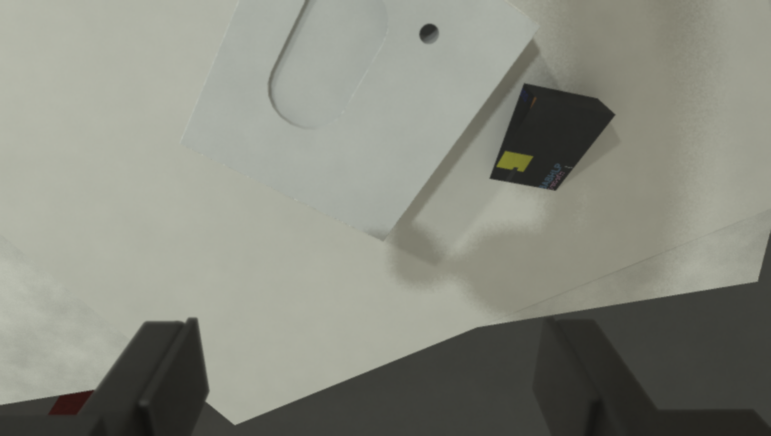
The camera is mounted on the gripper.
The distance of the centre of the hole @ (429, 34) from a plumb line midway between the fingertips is 4.9 cm.
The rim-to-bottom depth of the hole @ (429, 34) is 1.6 cm.
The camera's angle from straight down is 33 degrees.
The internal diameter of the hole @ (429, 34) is 0.9 cm.
